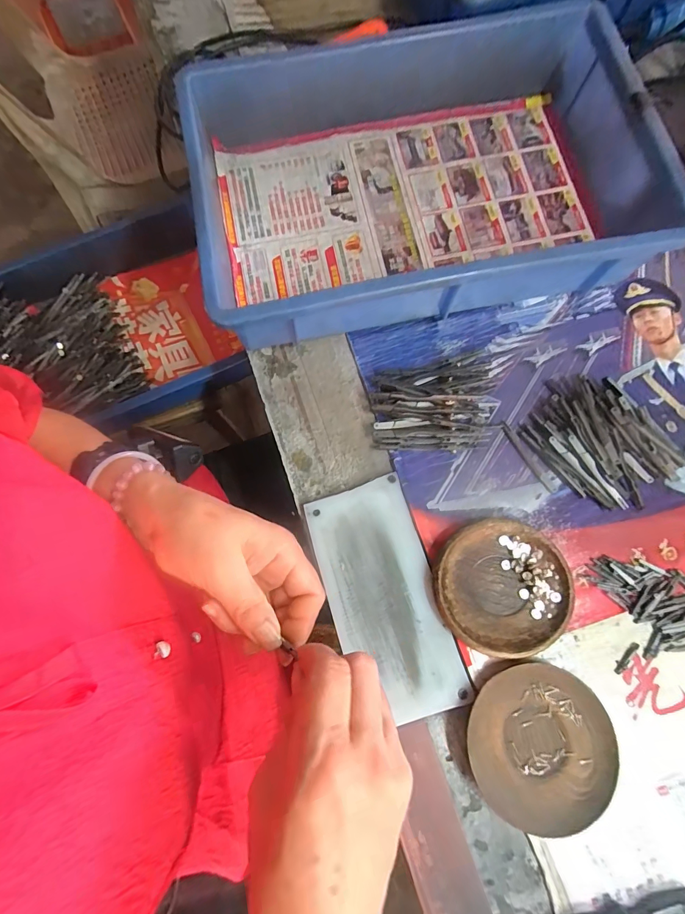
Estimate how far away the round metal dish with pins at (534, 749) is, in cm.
31.2
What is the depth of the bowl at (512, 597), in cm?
33.9
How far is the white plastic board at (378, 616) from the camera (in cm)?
34.2
